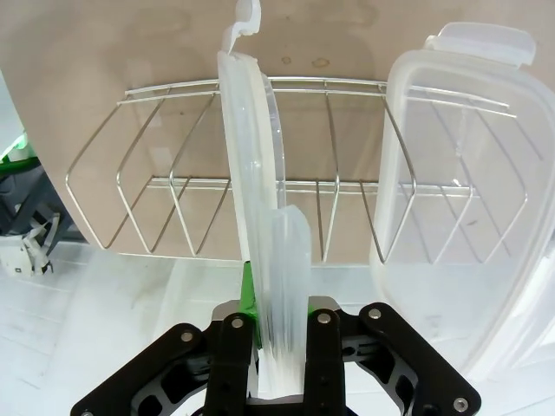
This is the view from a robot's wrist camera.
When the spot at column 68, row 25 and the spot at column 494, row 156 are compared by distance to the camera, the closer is the spot at column 68, row 25.
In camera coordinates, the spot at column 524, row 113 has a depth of 7.3 in.
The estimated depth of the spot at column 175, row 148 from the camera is 9.9 in.
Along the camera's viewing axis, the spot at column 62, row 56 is 7.5 in out.
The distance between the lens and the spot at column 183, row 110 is 8.9 in.
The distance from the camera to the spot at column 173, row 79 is 8.2 in.
